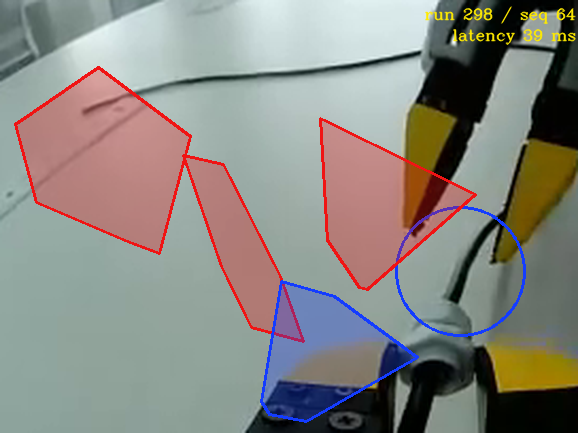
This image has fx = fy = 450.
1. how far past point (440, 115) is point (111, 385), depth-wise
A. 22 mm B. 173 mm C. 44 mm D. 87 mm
D.
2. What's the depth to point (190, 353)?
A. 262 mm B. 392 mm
A.
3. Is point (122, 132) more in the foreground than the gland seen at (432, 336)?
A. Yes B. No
B.
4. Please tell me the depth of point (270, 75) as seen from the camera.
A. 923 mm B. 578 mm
B.
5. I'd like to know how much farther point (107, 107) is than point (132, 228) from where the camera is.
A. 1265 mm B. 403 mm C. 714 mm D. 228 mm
D.
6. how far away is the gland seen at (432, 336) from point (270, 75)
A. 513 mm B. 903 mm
A.
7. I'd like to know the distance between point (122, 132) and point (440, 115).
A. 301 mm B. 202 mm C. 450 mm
C.
